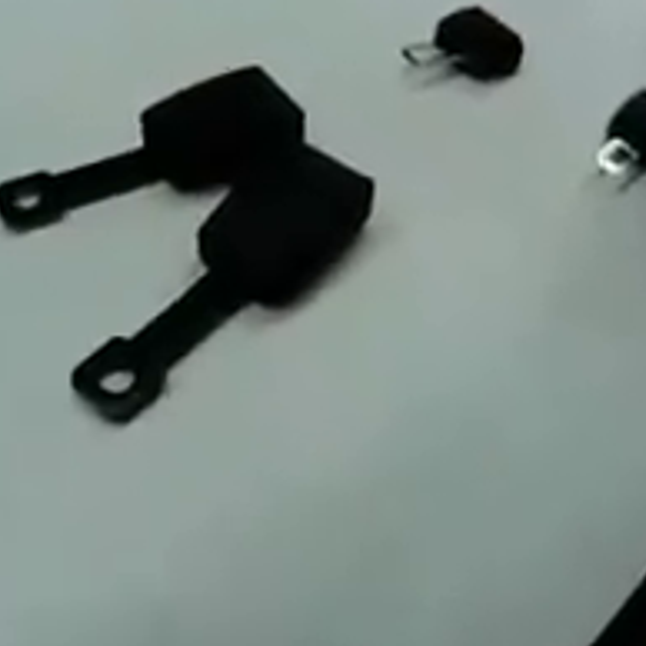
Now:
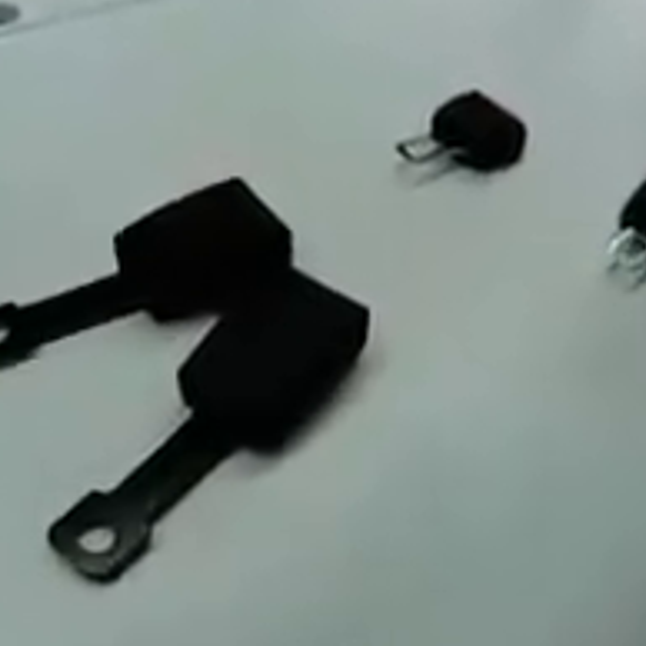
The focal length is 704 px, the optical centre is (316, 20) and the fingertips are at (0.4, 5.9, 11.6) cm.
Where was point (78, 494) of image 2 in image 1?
[101, 340]
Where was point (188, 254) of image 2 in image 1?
[207, 133]
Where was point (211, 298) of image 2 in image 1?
[228, 171]
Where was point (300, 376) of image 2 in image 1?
[309, 242]
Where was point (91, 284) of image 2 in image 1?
[118, 156]
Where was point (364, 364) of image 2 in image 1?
[369, 233]
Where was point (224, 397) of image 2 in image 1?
[237, 259]
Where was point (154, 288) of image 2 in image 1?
[175, 162]
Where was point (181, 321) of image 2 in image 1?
[199, 191]
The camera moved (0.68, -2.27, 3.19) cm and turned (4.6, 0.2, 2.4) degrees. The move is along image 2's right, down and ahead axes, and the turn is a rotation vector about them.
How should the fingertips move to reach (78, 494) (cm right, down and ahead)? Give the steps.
In image 1: (101, 340)
Lens distortion: too large to triangulate
Estimated depth ≈ 20.2 cm
Right of the camera ≈ -8.6 cm
Down from the camera ≈ 17.1 cm
From the fingertips = (right, down, depth) − fingertips = (-8.6, 17.1, 20.2) − (0.4, 5.9, 11.6) = (-9.0, 11.2, 8.6) cm
Is that point where the fingertips would close? no
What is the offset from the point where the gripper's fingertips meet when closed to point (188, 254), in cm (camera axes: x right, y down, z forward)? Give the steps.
In image 1: (207, 133)
Lens distortion: too large to triangulate
Estimated depth ≈ 29.3 cm
Right of the camera ≈ -5.6 cm
Down from the camera ≈ 10.3 cm
From the fingertips = (right, down, depth) − fingertips = (-5.6, 10.3, 29.3) − (0.4, 5.9, 11.6) = (-6.0, 4.4, 17.7) cm
Is that point where the fingertips would close? no
